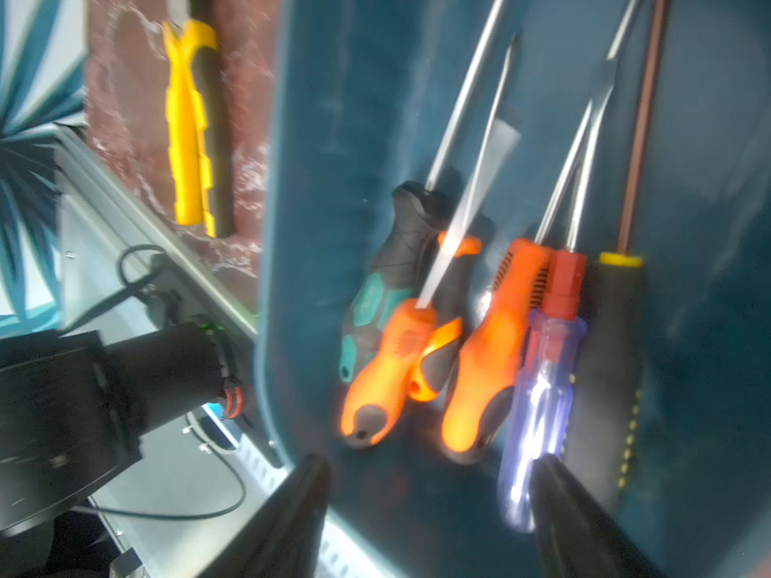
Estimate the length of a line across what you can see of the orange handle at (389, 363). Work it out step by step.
True span ≈ 7.3 cm
Opposite edges: (356, 448), (415, 300)
Span in the image = sqrt((415 - 356)^2 + (448 - 300)^2) = 159 px
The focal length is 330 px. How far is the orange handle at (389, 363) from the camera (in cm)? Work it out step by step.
Distance = focal length * true span / span in the image = 330 * 7.3 / 159 = 15.2 cm
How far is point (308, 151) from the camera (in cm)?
12.5
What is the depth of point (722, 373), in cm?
9.5
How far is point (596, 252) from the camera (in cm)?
13.0
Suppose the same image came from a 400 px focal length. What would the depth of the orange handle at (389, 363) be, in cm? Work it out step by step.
Distance = focal length * true span / span in the image = 400 * 7.3 / 159 = 18.4 cm
